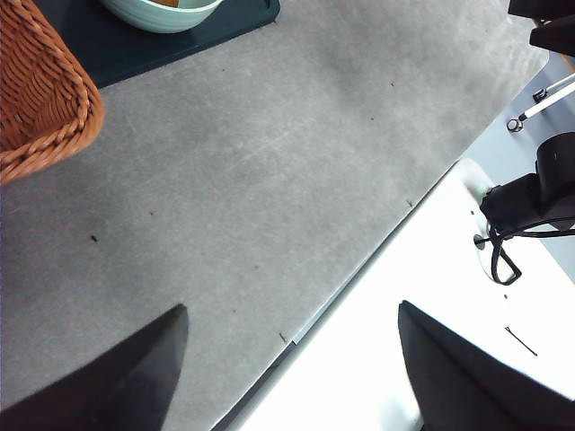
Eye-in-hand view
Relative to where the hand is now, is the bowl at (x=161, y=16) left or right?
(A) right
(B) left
B

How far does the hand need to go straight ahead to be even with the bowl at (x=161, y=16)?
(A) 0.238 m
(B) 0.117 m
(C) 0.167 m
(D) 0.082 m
A

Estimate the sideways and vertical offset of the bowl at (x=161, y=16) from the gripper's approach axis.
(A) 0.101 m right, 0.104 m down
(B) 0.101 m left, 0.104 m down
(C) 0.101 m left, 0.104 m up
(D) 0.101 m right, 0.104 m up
C

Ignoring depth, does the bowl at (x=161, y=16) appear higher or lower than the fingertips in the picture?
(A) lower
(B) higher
B

